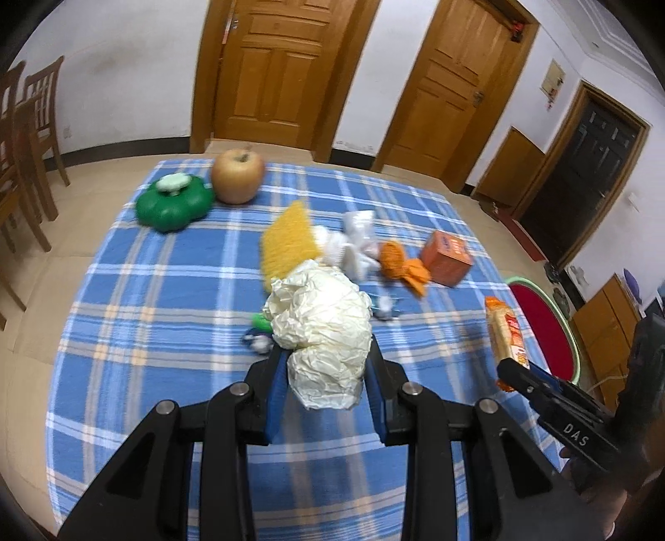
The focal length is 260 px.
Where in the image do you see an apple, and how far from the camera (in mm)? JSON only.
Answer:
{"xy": [237, 175], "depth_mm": 253}

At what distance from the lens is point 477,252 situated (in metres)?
0.372

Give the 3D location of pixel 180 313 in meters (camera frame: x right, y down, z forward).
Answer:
(-0.120, 0.031, 0.179)

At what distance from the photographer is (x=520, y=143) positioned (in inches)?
67.24

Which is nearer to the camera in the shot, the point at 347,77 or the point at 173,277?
the point at 173,277

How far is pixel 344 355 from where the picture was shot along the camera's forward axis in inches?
4.02

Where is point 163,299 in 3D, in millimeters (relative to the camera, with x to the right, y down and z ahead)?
(-140, 20, 182)

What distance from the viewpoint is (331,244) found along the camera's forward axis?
0.721 ft

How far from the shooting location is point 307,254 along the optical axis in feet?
0.646

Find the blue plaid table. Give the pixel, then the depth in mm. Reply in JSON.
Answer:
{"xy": [166, 291], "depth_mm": 187}

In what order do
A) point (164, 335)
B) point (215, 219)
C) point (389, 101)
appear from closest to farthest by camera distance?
point (164, 335) → point (215, 219) → point (389, 101)

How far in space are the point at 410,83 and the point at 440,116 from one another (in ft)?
1.822

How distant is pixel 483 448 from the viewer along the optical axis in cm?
4.8

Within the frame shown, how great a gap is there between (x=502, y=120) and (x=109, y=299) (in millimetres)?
2616

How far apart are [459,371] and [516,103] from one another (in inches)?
99.03

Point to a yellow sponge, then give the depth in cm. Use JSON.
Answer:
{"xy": [289, 241], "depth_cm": 21.6}

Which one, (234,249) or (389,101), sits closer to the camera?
(234,249)

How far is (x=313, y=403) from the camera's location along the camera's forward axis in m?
0.097

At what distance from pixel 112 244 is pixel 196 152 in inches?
63.74

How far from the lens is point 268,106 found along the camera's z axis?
59.81 inches

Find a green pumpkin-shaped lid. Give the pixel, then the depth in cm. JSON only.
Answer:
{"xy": [175, 204], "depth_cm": 22.6}
